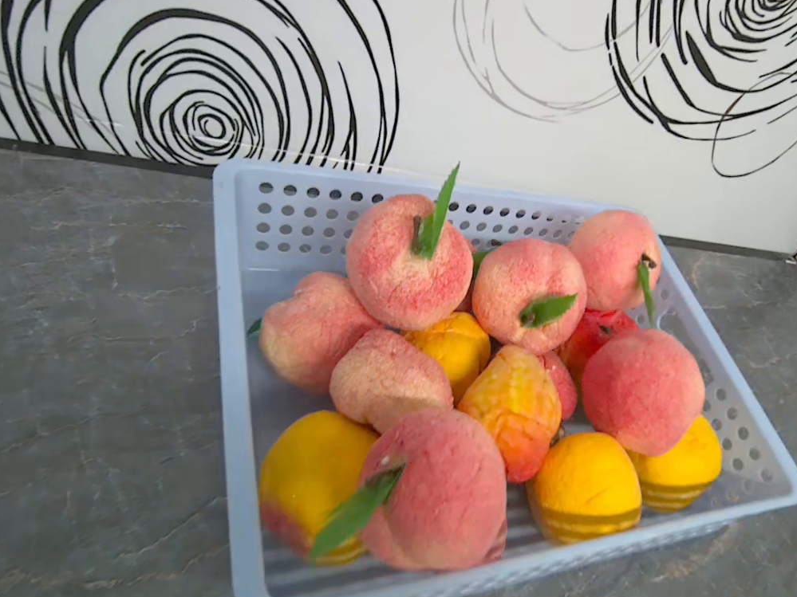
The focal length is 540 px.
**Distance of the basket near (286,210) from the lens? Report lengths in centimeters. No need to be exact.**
Roughly 36 cm from the viewpoint.

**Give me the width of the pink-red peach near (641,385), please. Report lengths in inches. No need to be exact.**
My estimate is 3 in.

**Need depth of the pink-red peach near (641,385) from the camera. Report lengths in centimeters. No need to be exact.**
It's about 31 cm away.

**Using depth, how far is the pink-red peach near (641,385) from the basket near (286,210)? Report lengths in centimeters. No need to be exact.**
Roughly 25 cm.

